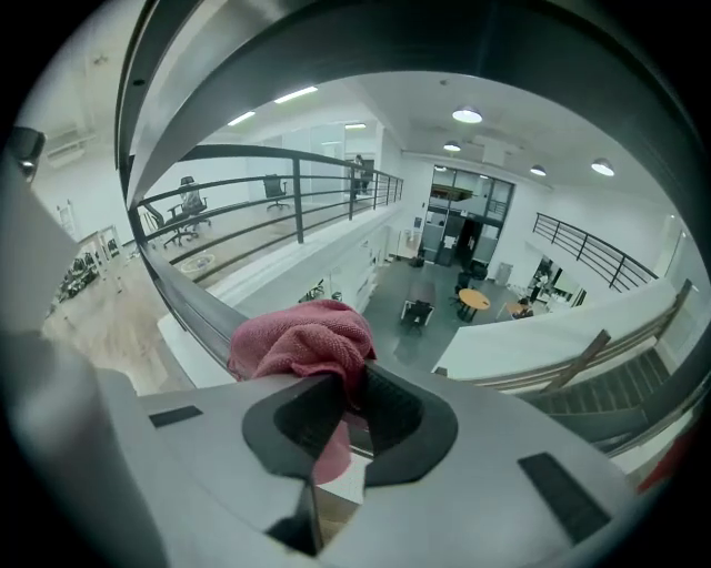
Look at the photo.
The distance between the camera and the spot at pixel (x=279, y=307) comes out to 1.3 m.
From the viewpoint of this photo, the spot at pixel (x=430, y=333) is 4.4 m away.
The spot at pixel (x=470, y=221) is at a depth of 6.7 m.
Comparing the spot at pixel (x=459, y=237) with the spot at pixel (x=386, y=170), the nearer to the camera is the spot at pixel (x=386, y=170).
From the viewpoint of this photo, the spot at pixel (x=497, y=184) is 5.2 m away.
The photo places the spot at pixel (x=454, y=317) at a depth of 4.9 m.
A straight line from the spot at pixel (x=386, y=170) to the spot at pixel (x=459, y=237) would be 5.1 m long.
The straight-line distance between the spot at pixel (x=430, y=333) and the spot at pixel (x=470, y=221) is 5.9 m.
